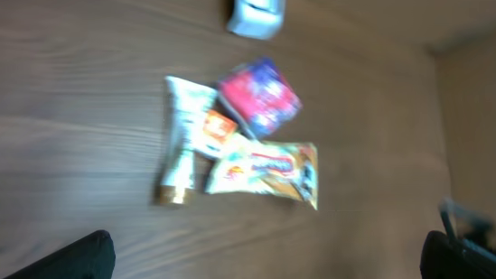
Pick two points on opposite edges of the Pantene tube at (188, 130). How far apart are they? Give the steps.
Actual size ≈ 20.4 cm
Opposite edges: (184, 203), (191, 82)
Apparent size = sqrt((191 - 184)^2 + (203 - 82)^2) = 121 px
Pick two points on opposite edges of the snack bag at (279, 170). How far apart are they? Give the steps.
Actual size ≈ 18.5 cm
Opposite edges: (218, 161), (316, 176)
Apparent size = sqrt((316 - 218)^2 + (176 - 161)^2) = 99 px
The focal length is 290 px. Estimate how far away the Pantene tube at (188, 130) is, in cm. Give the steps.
Depth = focal length * actual size / apparent size = 290 * 20.4 / 121 = 48.9 cm
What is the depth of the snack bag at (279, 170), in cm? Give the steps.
Depth = focal length * actual size / apparent size = 290 * 18.5 / 99 = 54.2 cm
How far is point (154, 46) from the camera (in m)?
0.500
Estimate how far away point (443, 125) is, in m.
1.010
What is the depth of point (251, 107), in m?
0.507
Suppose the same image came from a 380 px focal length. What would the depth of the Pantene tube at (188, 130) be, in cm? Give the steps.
Depth = focal length * actual size / apparent size = 380 * 20.4 / 121 = 64.1 cm
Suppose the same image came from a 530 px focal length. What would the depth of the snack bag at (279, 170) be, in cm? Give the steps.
Depth = focal length * actual size / apparent size = 530 * 18.5 / 99 = 99.0 cm
